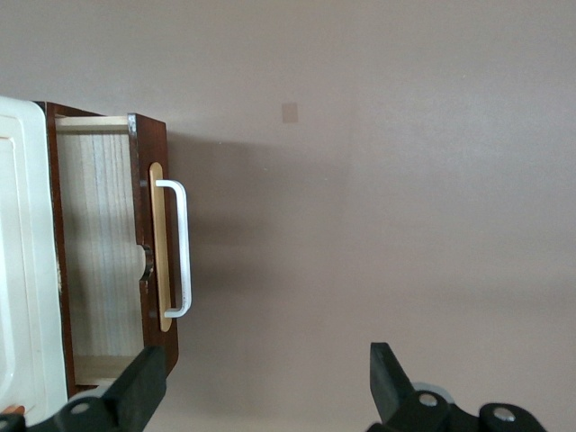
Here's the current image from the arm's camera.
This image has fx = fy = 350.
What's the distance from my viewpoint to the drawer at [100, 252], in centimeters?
43.0 centimeters.
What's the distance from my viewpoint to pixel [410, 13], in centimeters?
48.5 centimeters.
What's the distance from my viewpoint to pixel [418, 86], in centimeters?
50.0 centimeters.
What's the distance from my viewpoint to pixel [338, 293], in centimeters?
56.2 centimeters.
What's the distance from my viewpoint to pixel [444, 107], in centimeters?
50.1 centimeters.
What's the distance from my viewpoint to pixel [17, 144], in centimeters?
32.4 centimeters.
